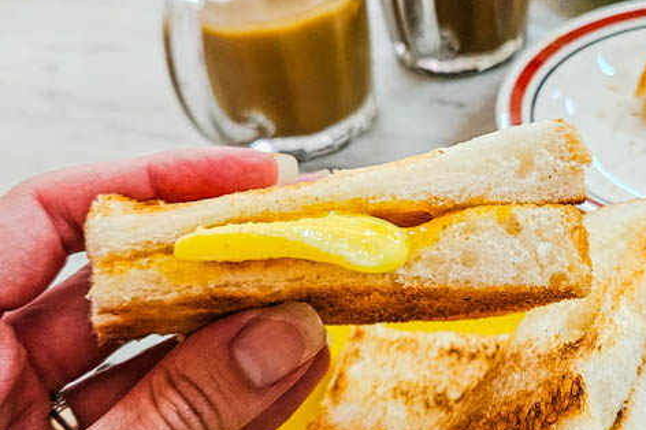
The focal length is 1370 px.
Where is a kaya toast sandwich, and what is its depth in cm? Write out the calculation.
Pixel: (331, 228)
Edge pixels: (93, 277), (578, 211)
Apparent span = √((578 - 93)² + (277 - 211)²) = 489 px
Real span ≈ 11.3 cm
Depth = focal length · real span / apparent span = 1370 · 11.3 / 489 = 31.7 cm
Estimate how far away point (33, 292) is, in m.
0.389
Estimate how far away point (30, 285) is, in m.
0.387
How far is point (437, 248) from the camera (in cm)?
31.3
